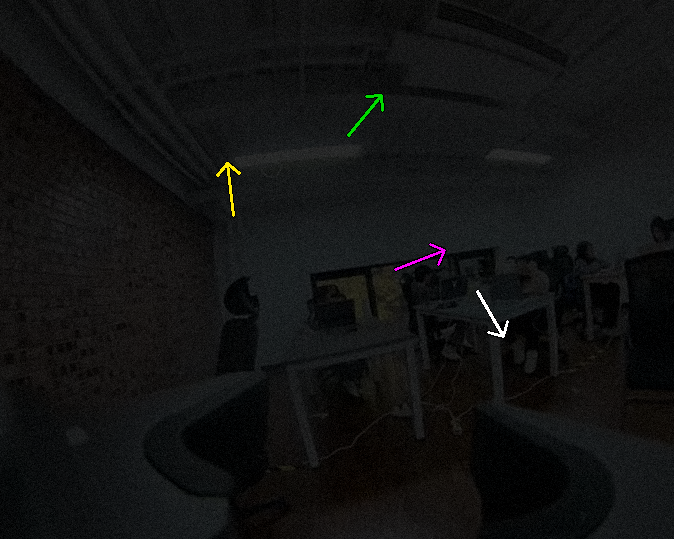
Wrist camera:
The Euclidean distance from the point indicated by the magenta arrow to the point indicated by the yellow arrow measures 11.1 feet.
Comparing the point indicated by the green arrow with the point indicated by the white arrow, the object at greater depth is the point indicated by the white arrow.
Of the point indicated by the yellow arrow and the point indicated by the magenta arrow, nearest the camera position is the point indicated by the yellow arrow.
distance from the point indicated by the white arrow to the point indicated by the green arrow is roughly 8.2 feet
